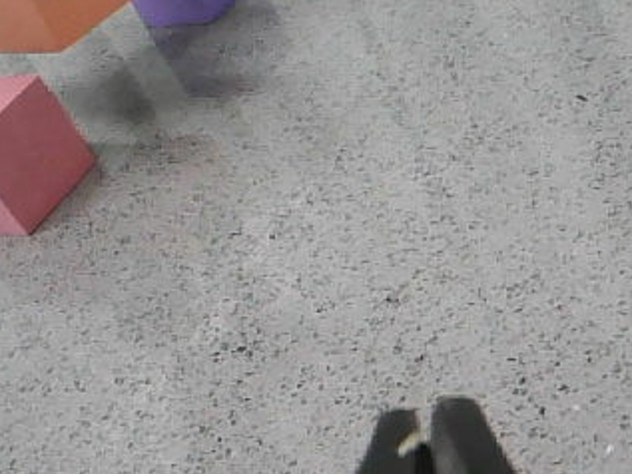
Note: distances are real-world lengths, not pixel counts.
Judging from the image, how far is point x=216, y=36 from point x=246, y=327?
29.2 cm.
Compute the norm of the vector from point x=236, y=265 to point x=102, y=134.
19.9 cm.
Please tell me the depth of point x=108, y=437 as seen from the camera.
38.9 cm.
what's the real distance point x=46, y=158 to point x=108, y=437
19.7 cm.
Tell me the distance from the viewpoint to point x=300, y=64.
55.9 cm.
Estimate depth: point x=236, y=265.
43.9 cm.
